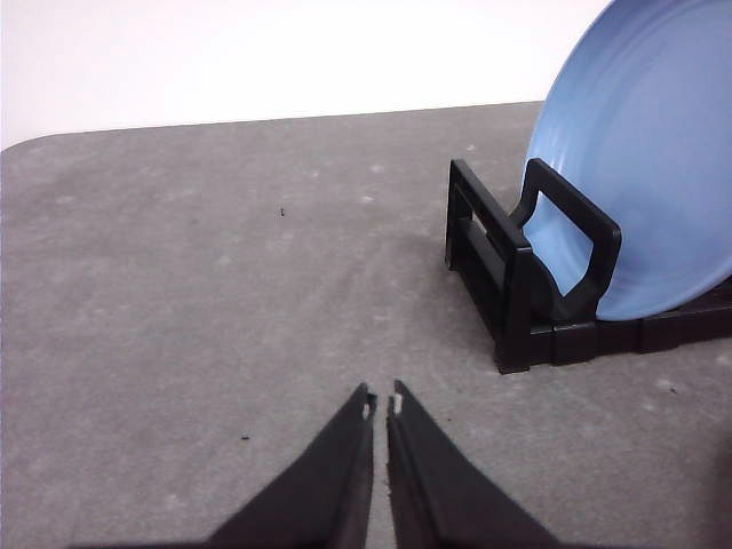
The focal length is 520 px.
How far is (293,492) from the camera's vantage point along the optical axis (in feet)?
0.260

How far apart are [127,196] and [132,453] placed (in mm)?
321

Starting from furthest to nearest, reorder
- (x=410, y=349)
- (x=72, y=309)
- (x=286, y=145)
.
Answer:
(x=286, y=145) > (x=72, y=309) > (x=410, y=349)

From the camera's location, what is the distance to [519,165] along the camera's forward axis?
530 mm

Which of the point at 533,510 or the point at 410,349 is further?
the point at 410,349

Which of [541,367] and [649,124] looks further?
[649,124]

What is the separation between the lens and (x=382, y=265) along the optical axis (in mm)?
383

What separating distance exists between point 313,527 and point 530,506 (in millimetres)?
178

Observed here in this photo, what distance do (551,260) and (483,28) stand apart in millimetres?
442

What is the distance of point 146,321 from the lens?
33.7cm

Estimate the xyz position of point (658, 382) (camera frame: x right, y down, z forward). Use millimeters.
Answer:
(147, 58, 277)

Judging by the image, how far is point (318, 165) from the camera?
55.0 centimetres

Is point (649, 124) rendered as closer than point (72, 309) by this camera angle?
Yes

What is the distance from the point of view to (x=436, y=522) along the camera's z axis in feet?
0.238

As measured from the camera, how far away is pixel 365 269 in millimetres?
379

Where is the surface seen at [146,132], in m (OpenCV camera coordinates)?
(-0.295, -0.179, 0.661)

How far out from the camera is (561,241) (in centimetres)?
34.8

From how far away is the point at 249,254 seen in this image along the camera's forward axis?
0.402m

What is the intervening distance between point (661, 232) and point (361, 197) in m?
0.263

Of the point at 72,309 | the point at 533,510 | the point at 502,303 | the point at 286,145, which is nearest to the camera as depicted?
the point at 533,510

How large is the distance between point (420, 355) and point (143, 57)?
552mm

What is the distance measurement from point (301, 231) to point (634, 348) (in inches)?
10.25

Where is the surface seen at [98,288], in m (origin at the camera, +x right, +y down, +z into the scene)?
(-0.199, 0.011, 0.370)
